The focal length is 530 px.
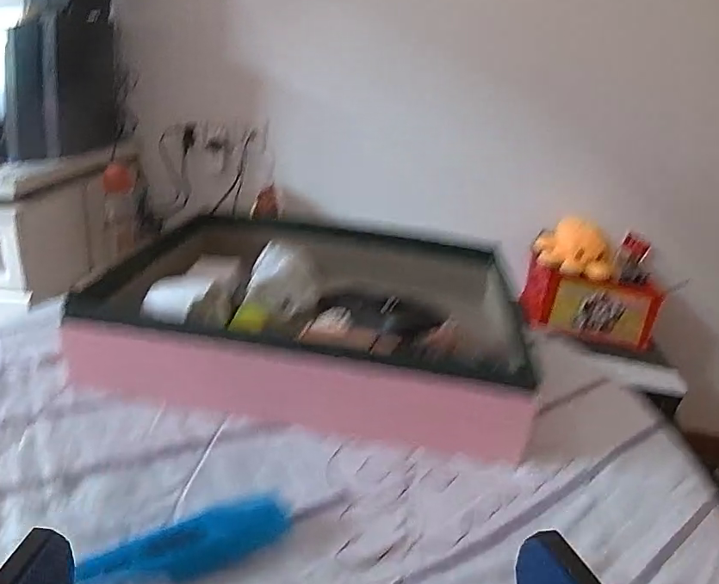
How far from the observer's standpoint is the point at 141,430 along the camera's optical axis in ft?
0.879

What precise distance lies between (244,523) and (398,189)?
123.6cm

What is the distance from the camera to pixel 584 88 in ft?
4.004

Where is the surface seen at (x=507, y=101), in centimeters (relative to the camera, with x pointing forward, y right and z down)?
(126.3, 38.2, -49.2)

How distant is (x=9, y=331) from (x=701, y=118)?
156.9cm

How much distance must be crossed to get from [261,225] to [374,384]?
0.266 meters

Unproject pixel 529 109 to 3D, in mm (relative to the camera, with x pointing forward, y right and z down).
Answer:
(1260, 440, -476)

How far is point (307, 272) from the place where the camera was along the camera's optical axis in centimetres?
39.8

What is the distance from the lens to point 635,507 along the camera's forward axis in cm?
24.9

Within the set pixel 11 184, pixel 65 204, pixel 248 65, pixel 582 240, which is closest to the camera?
pixel 11 184

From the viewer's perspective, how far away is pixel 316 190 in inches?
55.01

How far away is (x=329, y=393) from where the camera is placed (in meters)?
0.277

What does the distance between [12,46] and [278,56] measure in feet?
2.181

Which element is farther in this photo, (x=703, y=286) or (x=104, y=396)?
(x=703, y=286)

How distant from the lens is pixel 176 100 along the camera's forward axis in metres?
1.338

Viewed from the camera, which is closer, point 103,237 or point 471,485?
point 471,485

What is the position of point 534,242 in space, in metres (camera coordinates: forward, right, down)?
(1.368, 0.466, -0.142)

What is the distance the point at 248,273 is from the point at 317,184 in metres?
0.932

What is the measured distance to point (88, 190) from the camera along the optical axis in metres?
1.151

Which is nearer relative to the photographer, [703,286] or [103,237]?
[103,237]

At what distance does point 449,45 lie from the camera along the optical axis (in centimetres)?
122.8

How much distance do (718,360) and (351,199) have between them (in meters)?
1.239

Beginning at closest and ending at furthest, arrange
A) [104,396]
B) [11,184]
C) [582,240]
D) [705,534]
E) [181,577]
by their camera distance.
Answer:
[181,577] < [705,534] < [104,396] < [11,184] < [582,240]
